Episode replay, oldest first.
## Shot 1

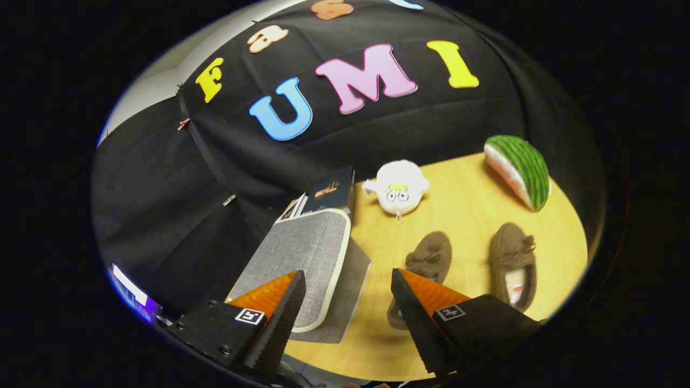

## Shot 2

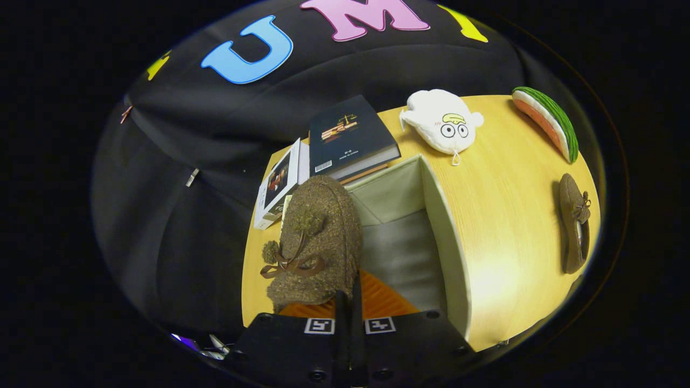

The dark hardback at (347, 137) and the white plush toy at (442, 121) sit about 19 cm from each other.
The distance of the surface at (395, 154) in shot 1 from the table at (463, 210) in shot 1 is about 45 cm.
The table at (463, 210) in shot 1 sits 39 cm from the camera.
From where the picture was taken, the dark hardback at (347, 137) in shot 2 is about 32 cm away.
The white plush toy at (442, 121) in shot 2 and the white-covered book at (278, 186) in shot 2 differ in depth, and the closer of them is the white plush toy.
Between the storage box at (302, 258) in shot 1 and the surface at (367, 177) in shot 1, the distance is 64 cm.
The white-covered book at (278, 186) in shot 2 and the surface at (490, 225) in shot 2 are 48 cm apart.
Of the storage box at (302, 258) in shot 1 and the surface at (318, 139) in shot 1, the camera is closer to the storage box at (302, 258) in shot 1.
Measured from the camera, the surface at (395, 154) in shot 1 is 74 cm away.
